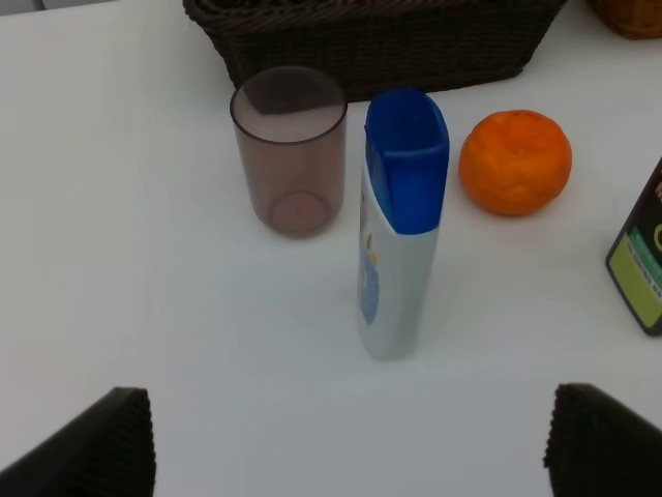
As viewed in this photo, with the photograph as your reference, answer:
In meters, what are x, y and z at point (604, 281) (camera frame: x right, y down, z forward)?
(0.180, 0.023, 0.417)

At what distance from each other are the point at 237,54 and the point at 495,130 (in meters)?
0.19

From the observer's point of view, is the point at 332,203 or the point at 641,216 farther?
the point at 332,203

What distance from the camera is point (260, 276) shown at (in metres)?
0.42

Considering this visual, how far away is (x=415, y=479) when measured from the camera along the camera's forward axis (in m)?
0.34

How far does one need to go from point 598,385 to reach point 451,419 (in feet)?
0.30

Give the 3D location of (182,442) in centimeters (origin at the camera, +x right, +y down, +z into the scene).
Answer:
(-8.3, 11.0, 35.6)

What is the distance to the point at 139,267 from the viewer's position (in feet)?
1.39

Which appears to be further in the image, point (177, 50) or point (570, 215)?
point (177, 50)

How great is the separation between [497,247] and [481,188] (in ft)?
0.14

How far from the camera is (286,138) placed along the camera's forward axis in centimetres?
42.4

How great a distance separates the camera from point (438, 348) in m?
0.39

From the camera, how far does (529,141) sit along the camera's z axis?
16.54 inches

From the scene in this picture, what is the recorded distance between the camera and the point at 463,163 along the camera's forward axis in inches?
17.23

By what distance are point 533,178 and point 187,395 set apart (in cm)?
25.5

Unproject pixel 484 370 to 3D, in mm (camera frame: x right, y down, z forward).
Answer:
(93, 75, 381)

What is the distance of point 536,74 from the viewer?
53.9cm

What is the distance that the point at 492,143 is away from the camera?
1.376ft

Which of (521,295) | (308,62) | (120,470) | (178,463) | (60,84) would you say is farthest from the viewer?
(60,84)

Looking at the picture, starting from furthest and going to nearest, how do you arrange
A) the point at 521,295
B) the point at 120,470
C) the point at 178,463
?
the point at 521,295 → the point at 178,463 → the point at 120,470

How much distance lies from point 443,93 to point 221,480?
0.35m

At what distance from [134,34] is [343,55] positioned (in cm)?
21.6
